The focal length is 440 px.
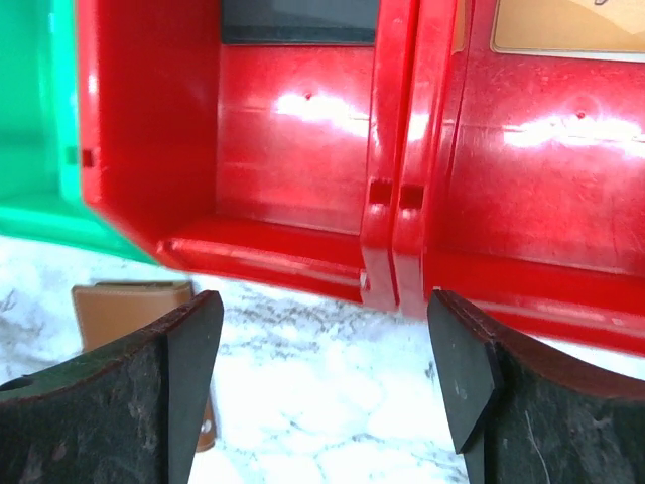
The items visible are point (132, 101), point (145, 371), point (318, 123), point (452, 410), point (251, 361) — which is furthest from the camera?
point (251, 361)

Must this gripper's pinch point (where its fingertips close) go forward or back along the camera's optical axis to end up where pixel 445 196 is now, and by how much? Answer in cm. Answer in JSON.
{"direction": "forward", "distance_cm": 4.8}

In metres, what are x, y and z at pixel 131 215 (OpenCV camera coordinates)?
(-0.078, -0.011, 0.184)

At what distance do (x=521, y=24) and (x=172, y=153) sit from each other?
0.522ft

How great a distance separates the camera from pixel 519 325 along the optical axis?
164 millimetres

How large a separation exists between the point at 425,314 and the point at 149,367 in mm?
110

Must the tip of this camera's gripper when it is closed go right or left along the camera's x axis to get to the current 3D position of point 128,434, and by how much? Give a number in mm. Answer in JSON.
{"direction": "left", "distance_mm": 38}

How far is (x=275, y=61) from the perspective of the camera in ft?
0.703

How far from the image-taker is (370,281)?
0.160 meters

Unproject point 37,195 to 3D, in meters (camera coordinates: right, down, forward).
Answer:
(-0.164, -0.027, 0.259)

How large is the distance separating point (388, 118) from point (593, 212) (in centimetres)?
11.1

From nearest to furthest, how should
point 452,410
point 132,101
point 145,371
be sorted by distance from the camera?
point 145,371, point 452,410, point 132,101

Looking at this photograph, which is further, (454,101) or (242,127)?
(242,127)

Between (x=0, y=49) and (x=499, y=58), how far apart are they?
0.815 ft

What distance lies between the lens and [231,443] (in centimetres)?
27.5

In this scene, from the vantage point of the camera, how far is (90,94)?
0.159 m

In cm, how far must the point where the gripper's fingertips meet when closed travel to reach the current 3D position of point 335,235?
7.0

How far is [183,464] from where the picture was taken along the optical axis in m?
0.113

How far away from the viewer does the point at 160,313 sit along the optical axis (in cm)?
25.1

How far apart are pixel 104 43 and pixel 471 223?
0.162 m

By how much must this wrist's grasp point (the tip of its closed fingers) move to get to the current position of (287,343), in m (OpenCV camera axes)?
(-0.021, 0.038, 0.097)

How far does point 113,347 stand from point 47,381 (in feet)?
0.067

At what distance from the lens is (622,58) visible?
16.5 cm

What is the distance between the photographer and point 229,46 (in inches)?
8.68

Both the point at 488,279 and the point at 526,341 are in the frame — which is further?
the point at 488,279

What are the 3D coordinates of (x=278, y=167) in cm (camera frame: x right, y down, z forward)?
(-2.2, -3.8, 22.5)

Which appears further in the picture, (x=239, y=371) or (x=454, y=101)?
(x=239, y=371)
